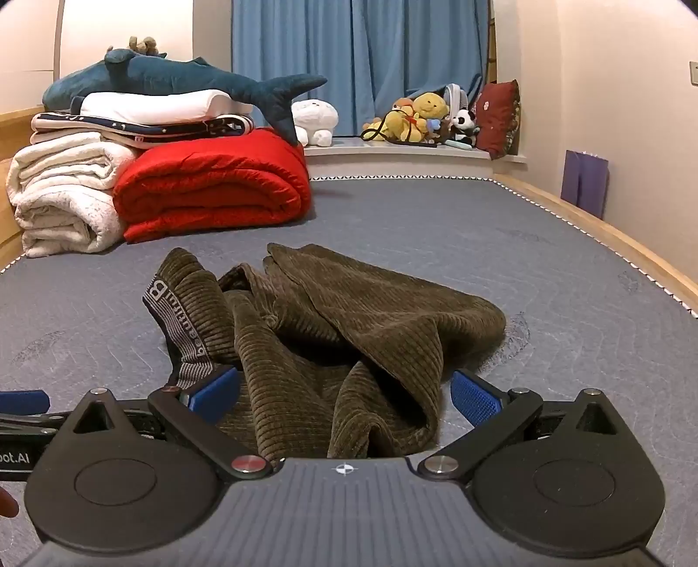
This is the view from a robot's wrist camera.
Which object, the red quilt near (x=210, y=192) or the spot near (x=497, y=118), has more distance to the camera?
The spot near (x=497, y=118).

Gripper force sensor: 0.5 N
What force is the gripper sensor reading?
0.5 N

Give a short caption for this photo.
Gripper facing a crumpled brown garment

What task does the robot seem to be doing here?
Handling or folding a garment

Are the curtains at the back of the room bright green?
No, they are blue.

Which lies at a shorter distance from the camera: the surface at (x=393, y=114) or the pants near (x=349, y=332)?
The pants near (x=349, y=332).

